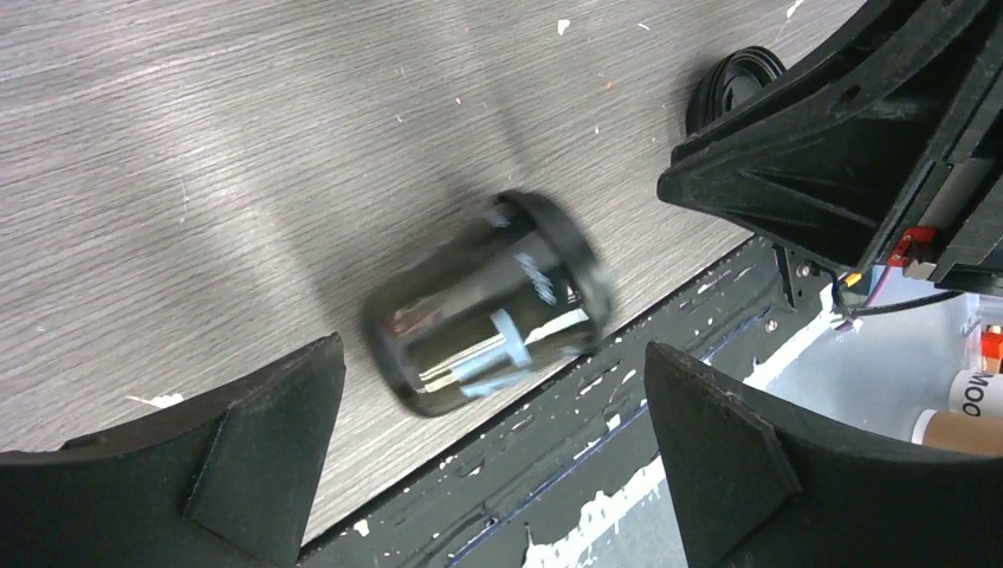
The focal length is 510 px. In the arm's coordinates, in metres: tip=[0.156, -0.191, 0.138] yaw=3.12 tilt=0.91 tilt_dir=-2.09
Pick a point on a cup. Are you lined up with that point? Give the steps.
Cup: at (496, 308)
Going straight down, the gripper lands at: (406, 316)
Error right in the image ~ 0.031 m
Error up in the image ~ 0.004 m
Image right, in the arm's axes = (cos(yaw), sin(yaw)) = (cos(3.12), sin(3.12)) = (-1.000, 0.022)
Image up, in the arm's axes = (-sin(yaw), cos(yaw)) = (-0.022, -1.000)
Move = error right * image right + error up * image up = 0.031 * (-1.000, 0.022) + 0.004 * (-0.022, -1.000) = (-0.031, -0.003) m
Target = tip + move = (0.156, -0.191) + (-0.031, -0.003) = (0.125, -0.194) m
Distance to move = sqrt((-0.031)**2 + (-0.003)**2) = 0.031 m
Lined up (within 0.02 m)? 0.031 >= 0.02, so no
